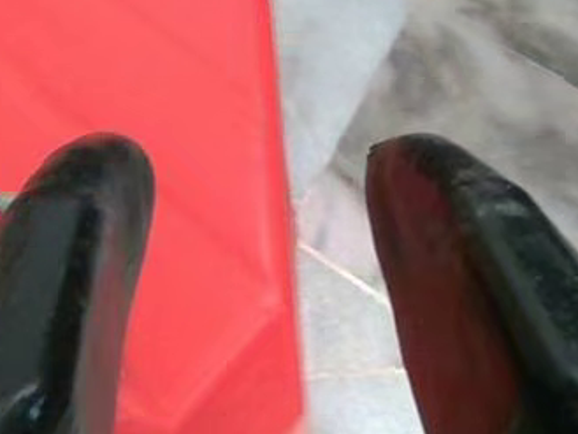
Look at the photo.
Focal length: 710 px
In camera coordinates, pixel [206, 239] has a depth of 0.223 meters.
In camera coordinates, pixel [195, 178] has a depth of 0.233 meters.
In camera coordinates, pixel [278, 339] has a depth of 0.227 meters.
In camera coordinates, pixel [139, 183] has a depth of 0.089 meters.
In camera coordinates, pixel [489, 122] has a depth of 0.809 meters.
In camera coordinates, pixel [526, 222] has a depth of 0.071 meters.
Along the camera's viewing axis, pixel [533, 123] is 0.810 meters out.
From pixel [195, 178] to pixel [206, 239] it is 0.023 meters.
